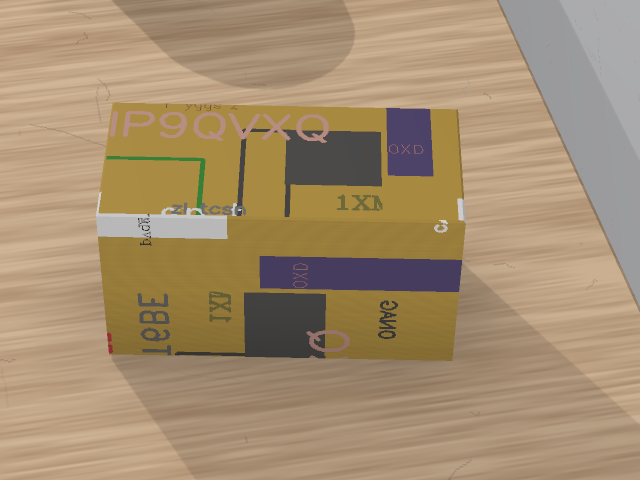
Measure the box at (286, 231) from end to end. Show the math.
True size ≈ 12.7 cm
Edges: (97, 228), (464, 235)
Apparent size = √((464 - 97)² + (235 - 228)²) = 367 px
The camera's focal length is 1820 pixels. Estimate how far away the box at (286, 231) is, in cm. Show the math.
Depth = focal length × true size / apparent size = 1820 × 12.7 / 367 = 63.0 cm
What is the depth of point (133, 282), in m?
0.65
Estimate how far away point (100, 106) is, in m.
0.78
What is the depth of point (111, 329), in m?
0.67
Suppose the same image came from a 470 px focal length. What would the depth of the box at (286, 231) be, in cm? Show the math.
Depth = focal length × true size / apparent size = 470 × 12.7 / 367 = 16.3 cm
